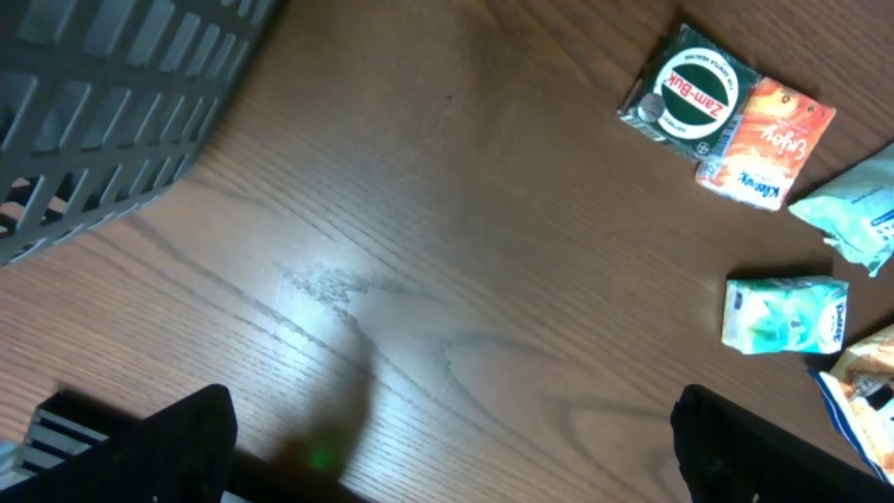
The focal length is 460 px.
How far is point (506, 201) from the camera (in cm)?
32.3
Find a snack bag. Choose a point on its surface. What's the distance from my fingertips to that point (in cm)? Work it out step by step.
Where the fingertips would meet: at (445, 413), depth ≈ 9.5 cm
Snack bag: at (749, 169), depth ≈ 29.4 cm
Ahead = object depth − fingertip depth = 29.4 − 9.5 = 19.9 cm
Right of the fingertips ≈ 19.7 cm
Down from the fingertips ≈ -8.8 cm
Total distance = √(ahead² + right² + down²) = √(19.9² + 19.7² + (-8.8)²) = 29.4 cm
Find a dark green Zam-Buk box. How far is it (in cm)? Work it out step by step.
Position in the image: (690, 91)
Opposite edges: (645, 66), (734, 124)
Span in pixels = √((734 − 645)² + (124 − 66)²) = 106 px
True span ≈ 6.9 cm
Distance from the camera = focal length × true span ÷ span in pixels = 460 × 6.9 ÷ 106 = 29.9 cm
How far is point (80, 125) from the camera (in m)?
0.17
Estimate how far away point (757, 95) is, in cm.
28.7
